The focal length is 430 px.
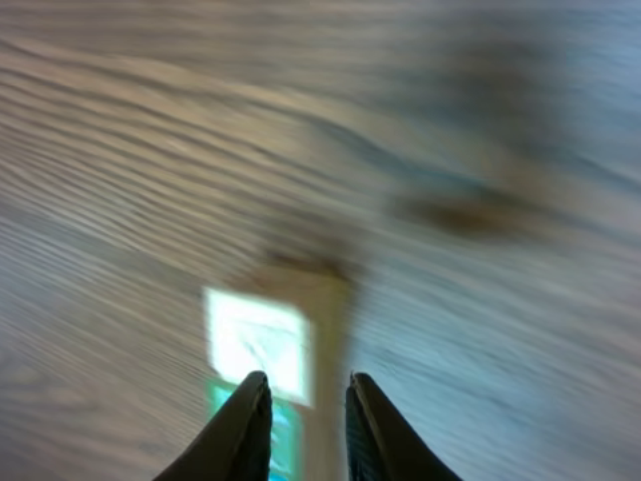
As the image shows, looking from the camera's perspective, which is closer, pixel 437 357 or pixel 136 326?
pixel 437 357

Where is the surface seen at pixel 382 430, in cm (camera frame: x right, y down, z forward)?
(1.0, 2.9, 6.7)

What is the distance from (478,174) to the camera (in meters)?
0.12

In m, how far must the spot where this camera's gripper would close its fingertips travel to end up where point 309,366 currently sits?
0.02

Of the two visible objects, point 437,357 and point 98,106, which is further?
point 98,106

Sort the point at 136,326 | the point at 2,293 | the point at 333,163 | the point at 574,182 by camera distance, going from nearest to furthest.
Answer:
1. the point at 574,182
2. the point at 333,163
3. the point at 136,326
4. the point at 2,293

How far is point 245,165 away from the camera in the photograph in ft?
0.46

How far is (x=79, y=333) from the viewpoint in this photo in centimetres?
19.9

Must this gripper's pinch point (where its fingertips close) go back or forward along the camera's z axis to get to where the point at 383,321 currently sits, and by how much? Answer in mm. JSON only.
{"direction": "forward", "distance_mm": 43}

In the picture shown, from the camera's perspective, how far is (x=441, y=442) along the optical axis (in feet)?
0.47

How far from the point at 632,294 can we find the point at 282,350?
0.296ft

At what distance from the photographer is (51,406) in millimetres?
226

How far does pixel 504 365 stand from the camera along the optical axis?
0.13 meters

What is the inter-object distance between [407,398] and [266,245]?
0.07 meters

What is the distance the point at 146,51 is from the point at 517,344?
0.15 meters

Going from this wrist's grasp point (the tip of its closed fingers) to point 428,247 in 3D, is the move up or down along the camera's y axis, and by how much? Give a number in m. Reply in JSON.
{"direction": "up", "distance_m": 0.032}

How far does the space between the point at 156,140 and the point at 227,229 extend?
40 millimetres

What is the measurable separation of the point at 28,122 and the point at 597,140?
20.0cm

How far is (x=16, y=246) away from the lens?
19.9 centimetres

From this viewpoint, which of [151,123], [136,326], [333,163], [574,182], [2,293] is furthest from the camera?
[2,293]

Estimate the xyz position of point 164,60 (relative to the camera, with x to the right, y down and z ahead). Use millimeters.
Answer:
(-52, -60, 141)

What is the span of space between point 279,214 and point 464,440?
0.09m

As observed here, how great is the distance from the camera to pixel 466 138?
0.11m

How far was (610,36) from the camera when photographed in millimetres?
97

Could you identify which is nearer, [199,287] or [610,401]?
[610,401]

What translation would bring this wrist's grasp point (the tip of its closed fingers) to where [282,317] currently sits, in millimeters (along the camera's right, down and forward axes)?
(-7, -14, 21)

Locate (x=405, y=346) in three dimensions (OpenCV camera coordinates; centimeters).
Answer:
(2.7, 3.3, 13.8)
